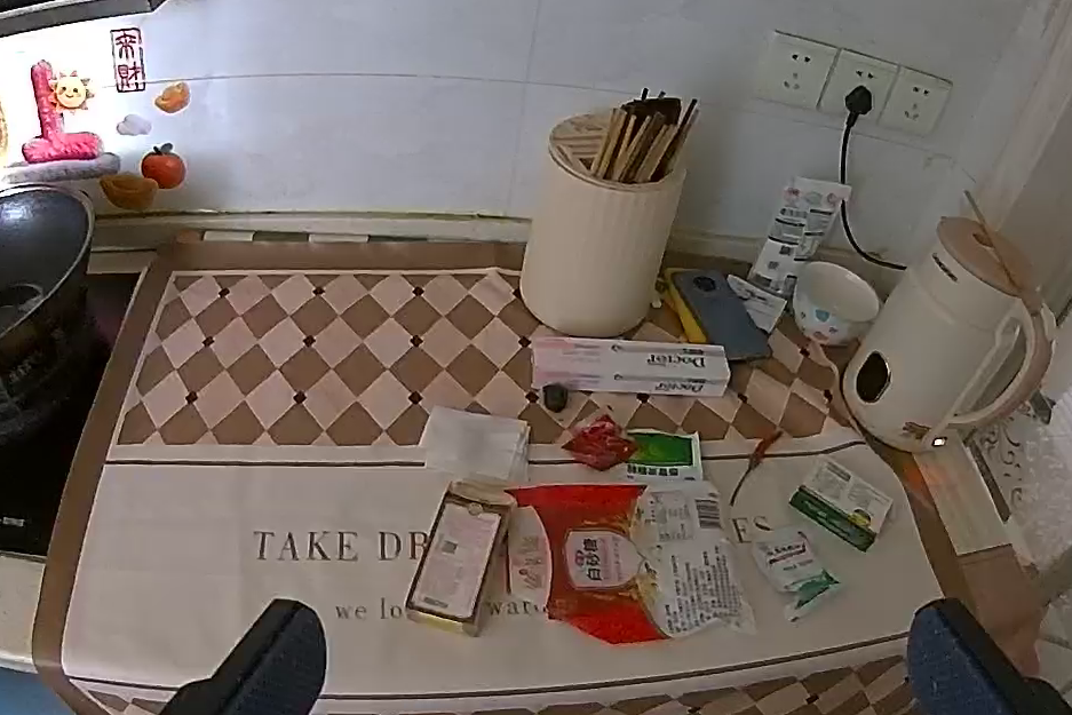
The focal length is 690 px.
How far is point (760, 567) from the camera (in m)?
0.619
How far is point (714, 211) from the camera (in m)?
0.839
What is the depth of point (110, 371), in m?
0.563
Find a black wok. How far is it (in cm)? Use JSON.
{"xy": [22, 263], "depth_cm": 57.2}
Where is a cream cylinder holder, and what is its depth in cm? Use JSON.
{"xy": [600, 238], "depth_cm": 67.3}
